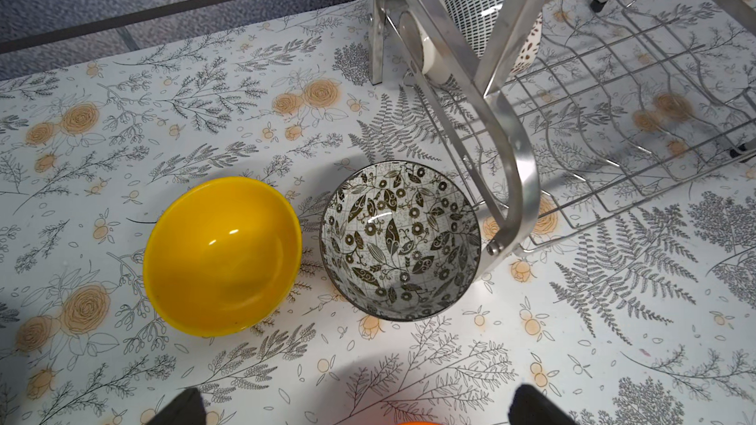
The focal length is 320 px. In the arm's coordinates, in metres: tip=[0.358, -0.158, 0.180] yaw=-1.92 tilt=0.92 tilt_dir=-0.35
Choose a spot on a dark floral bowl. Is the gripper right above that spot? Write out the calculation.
Dark floral bowl: at (399, 240)
Spot straight below the gripper: (354, 391)
Gap right in the picture ≈ 0.040 m
Gap up in the picture ≈ 0.113 m
Picture right, in the arm's axes = (cos(yaw), sin(yaw)) = (cos(-1.92), sin(-1.92)) = (-0.342, -0.940)
Picture up, in the arm's axes = (-sin(yaw), cos(yaw)) = (0.940, -0.342)
Move = gap right × picture right + gap up × picture up = 0.040 × (-0.342, -0.940) + 0.113 × (0.940, -0.342) = (0.093, -0.076) m
Goal = tip + move = (0.358, -0.158) + (0.093, -0.076) = (0.451, -0.234) m
Distance to move = √(0.093² + (-0.076)²) = 0.120 m
Lined up (within 0.02 m)? 0.120 ≥ 0.02, so no
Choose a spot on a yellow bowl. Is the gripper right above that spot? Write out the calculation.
Yellow bowl: at (220, 256)
Spot straight below the gripper: (354, 391)
Gap right in the picture ≈ -0.114 m
Gap up in the picture ≈ 0.097 m
Picture right, in the arm's axes = (cos(yaw), sin(yaw)) = (cos(-1.92), sin(-1.92)) = (-0.342, -0.940)
Picture up, in the arm's axes = (-sin(yaw), cos(yaw)) = (0.940, -0.342)
Move = gap right × picture right + gap up × picture up = -0.114 × (-0.342, -0.940) + 0.097 × (0.940, -0.342) = (0.130, 0.074) m
Goal = tip + move = (0.358, -0.158) + (0.130, 0.074) = (0.488, -0.084) m
Distance to move = √(0.130² + 0.074²) = 0.150 m
Lined up (within 0.02 m)? 0.150 ≥ 0.02, so no
